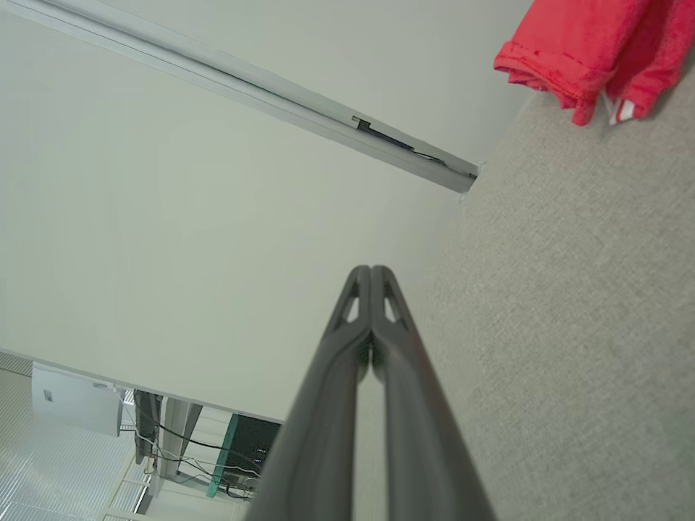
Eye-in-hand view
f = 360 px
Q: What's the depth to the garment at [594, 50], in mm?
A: around 179 mm
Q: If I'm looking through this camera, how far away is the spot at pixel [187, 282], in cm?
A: around 90.9 cm
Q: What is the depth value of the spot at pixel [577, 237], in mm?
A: around 205 mm
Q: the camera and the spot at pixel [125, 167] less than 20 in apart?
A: nope
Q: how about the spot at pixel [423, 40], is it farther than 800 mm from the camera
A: nope
